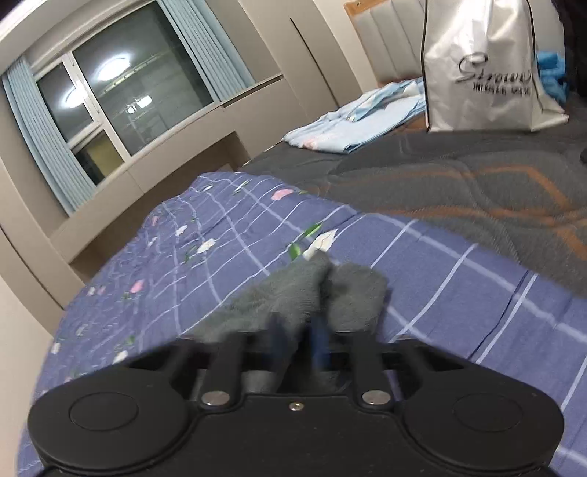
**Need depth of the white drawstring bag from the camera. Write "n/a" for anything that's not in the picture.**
Roughly 30.7 cm

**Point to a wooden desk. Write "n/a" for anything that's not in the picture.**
n/a

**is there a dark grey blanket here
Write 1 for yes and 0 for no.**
1

